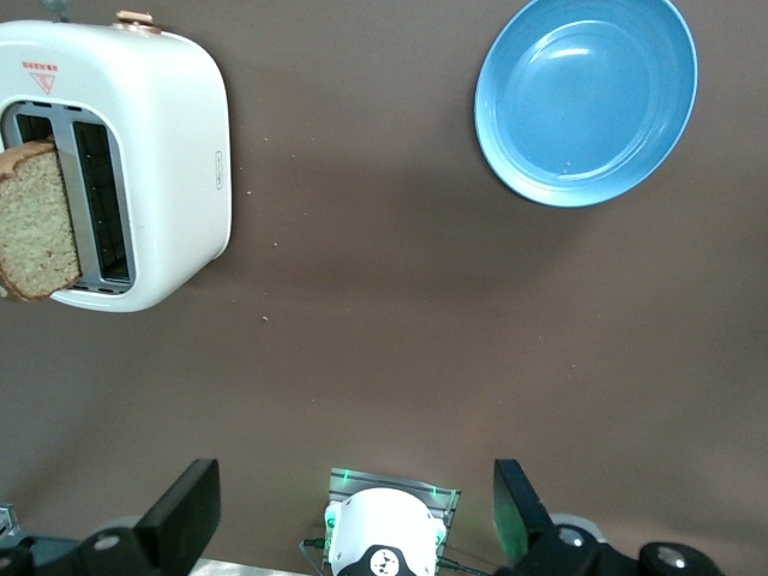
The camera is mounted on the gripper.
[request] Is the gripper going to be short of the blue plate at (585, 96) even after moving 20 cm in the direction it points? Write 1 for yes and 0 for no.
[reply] 1
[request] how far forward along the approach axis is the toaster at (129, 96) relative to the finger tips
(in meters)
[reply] 0.179 m
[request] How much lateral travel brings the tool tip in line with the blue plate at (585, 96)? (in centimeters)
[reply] 19.9 cm right
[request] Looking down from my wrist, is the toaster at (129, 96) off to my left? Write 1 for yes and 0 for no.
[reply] 1
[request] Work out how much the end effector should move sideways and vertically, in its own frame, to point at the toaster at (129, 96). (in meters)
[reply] 0.173 m left, 0.186 m up
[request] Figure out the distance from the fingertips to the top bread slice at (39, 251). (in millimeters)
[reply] 323 mm
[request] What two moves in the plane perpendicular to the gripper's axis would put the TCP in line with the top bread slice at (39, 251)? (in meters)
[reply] 0.251 m left, 0.077 m up
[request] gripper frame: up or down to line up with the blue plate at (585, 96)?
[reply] up
